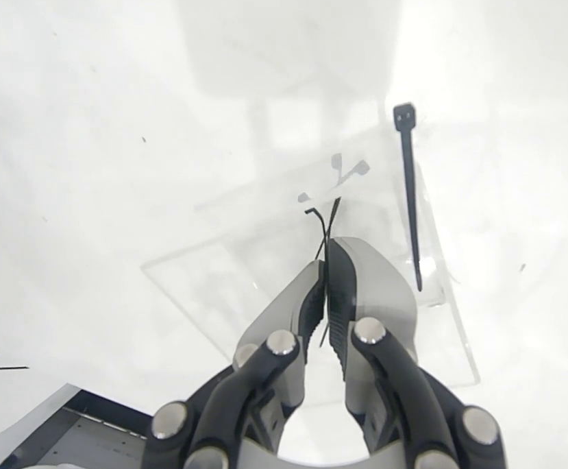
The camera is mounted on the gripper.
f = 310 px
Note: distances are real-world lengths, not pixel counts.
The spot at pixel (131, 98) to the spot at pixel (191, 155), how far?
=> 2.7 cm
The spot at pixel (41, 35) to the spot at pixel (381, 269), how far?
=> 13.9 cm
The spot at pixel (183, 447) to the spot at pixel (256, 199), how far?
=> 9.1 cm
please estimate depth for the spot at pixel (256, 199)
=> 13.3 cm
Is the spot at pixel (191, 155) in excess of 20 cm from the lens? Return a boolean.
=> false
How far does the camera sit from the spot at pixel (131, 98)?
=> 12.4 cm
